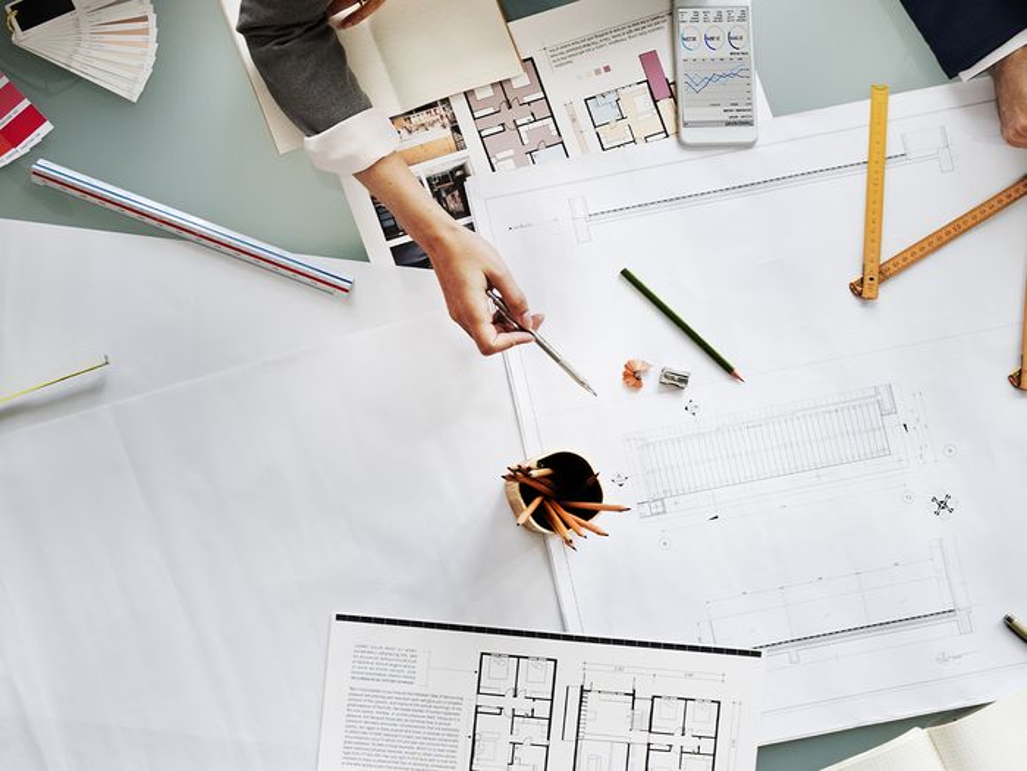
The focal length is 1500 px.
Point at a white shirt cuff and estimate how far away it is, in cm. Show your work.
Position in the image: (352, 143)
Edges: (310, 159), (393, 128)
Apparent span = sqrt((393 - 310)^2 + (159 - 128)^2) = 89 px
Actual span: about 7.9 cm
Depth = focal length * actual span / apparent span = 1500 * 7.9 / 89 = 133.1 cm
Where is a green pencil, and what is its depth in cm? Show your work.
Position in the image: (681, 323)
Edges: (621, 270), (743, 382)
Apparent span = sqrt((743 - 621)^2 + (382 - 270)^2) = 166 px
Actual span: about 15.1 cm
Depth = focal length * actual span / apparent span = 1500 * 15.1 / 166 = 136.4 cm
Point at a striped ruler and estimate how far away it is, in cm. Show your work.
Position in the image: (189, 228)
Edges: (34, 166), (351, 287)
Apparent span = sqrt((351 - 34)^2 + (287 - 166)^2) = 339 px
Actual span: about 30.9 cm
Depth = focal length * actual span / apparent span = 1500 * 30.9 / 339 = 136.7 cm
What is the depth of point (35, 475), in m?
1.361
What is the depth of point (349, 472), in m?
1.366
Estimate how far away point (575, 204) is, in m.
1.377
